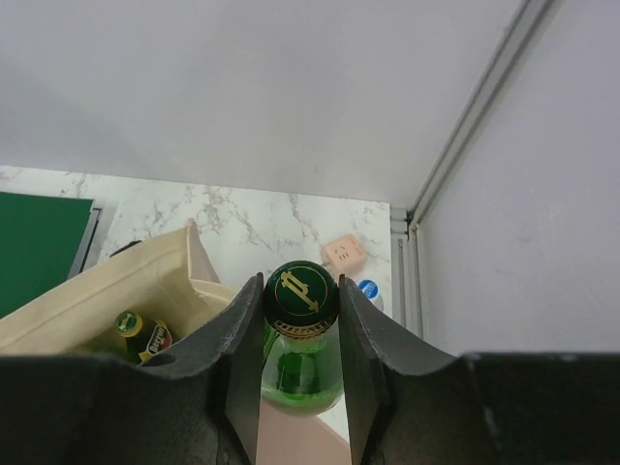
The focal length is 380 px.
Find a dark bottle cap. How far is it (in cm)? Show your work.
Position in the image: (300, 295)
Edges: (300, 261), (300, 338)
Size in the image = 338 - 261 = 77 px
Actual size ≈ 2.7 cm
Depth = focal length * actual size / size in the image = 380 * 2.7 / 77 = 13.3 cm
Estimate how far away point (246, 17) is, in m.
0.46
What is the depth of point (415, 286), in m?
0.72
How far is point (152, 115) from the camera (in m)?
0.61
